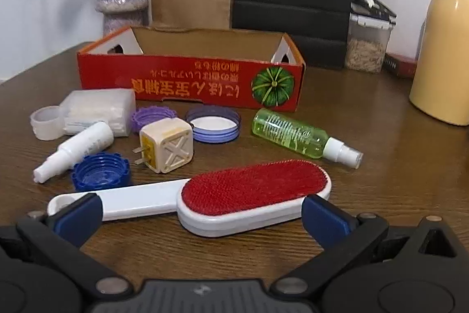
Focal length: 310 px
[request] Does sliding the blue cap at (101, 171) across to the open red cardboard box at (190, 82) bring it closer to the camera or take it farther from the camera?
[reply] farther
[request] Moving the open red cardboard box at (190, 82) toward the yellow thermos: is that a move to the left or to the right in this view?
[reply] right
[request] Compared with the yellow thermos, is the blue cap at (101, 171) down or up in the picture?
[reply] down
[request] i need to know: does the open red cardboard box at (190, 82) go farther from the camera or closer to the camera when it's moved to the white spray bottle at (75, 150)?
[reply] closer
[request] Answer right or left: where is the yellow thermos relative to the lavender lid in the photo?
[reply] right
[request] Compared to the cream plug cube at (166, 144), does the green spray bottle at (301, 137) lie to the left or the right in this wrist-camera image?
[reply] right
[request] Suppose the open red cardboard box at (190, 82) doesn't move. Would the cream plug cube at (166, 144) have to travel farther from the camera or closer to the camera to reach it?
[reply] farther
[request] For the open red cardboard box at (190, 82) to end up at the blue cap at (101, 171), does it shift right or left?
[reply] left
